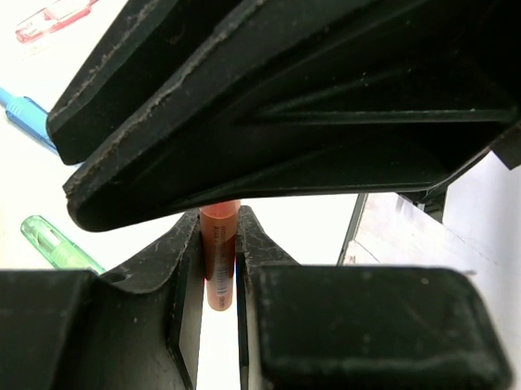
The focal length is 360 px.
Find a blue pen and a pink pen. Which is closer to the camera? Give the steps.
Blue pen: at (23, 112), depth ~ 33.3 cm
Pink pen: at (72, 6), depth ~ 39.0 cm
Depths: 33.3 < 39.0
Closer to the camera: blue pen
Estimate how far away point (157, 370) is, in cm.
6.9
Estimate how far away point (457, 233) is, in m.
0.49
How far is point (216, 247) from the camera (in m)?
0.12
